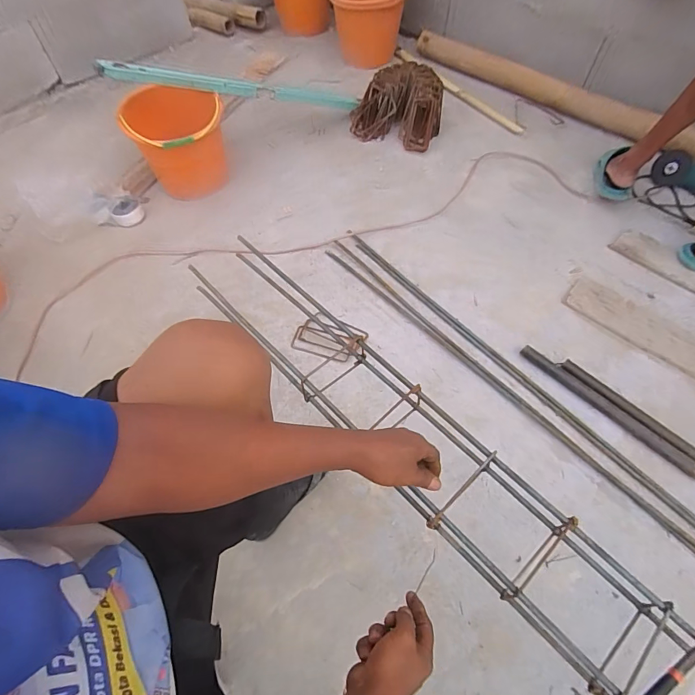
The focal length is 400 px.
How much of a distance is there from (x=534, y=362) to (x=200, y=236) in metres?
1.015

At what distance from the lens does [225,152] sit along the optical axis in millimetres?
1570

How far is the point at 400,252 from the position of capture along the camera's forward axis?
118.9 centimetres

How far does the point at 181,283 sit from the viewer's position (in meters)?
1.169

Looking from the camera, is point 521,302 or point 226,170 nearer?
point 521,302

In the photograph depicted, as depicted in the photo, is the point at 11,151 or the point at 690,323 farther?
the point at 11,151

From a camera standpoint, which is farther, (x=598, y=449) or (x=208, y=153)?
(x=208, y=153)

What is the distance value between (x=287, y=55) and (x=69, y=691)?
105.59 inches

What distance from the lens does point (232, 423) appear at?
1.134 feet

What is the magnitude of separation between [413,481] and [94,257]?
130.4 cm

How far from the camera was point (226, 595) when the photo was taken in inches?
25.86

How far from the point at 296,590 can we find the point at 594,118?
1.918 m

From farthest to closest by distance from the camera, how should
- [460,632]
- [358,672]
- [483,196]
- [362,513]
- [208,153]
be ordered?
[208,153]
[483,196]
[362,513]
[460,632]
[358,672]

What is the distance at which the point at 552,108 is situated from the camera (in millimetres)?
1703

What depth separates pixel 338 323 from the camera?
2.493 feet

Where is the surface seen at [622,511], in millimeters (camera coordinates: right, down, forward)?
(542, 328, 758)

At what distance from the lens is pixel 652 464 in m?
0.808

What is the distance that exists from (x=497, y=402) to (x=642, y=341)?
16.77 inches

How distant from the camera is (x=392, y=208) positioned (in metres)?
1.297

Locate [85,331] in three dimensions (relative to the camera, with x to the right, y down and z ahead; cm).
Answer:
(-76.3, -3.9, 114.9)

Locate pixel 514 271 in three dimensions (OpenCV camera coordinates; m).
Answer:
(0.458, -0.201, 1.126)

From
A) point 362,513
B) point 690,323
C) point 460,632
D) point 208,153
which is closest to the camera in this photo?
point 460,632

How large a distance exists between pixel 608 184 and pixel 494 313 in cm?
65.4
